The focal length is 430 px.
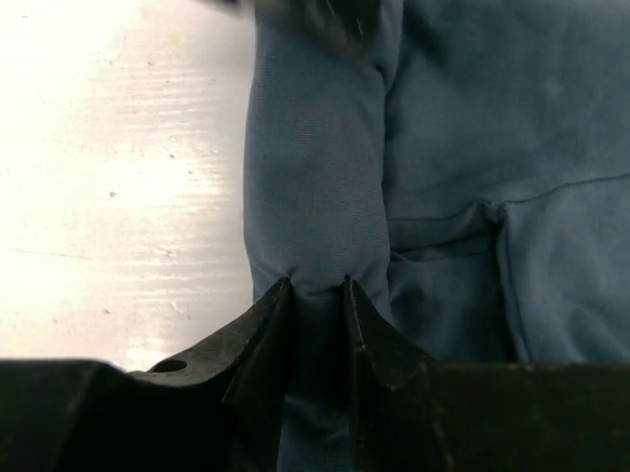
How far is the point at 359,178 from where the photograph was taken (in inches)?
5.40

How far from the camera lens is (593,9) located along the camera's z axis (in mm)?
147

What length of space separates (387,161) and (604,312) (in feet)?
0.32

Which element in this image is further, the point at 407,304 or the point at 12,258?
the point at 12,258

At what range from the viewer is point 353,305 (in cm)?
11.8

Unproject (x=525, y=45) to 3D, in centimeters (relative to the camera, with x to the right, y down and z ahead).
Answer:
(7.8, -7.0, 15.2)

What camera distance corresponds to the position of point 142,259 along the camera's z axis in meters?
0.18

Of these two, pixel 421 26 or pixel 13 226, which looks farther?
pixel 13 226

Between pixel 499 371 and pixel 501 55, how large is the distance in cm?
15.4

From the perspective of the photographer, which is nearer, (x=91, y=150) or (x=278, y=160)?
(x=278, y=160)

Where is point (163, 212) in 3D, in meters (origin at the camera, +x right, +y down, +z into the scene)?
(-0.062, -0.010, 0.176)

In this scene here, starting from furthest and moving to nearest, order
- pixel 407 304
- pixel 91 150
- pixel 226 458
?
pixel 91 150 → pixel 407 304 → pixel 226 458

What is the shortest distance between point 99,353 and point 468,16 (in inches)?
7.75

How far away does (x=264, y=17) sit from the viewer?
0.451ft

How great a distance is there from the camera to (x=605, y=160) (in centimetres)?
15.0

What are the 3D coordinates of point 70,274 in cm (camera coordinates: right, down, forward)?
(-10.1, 1.6, 17.8)

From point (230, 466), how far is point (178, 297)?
0.377 feet

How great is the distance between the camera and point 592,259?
0.487 feet

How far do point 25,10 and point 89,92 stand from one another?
0.138 ft

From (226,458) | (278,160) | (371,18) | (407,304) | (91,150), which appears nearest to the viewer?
(226,458)

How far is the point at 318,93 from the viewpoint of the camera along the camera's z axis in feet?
0.45

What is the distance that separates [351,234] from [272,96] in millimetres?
51

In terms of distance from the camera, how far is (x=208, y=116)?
174 mm
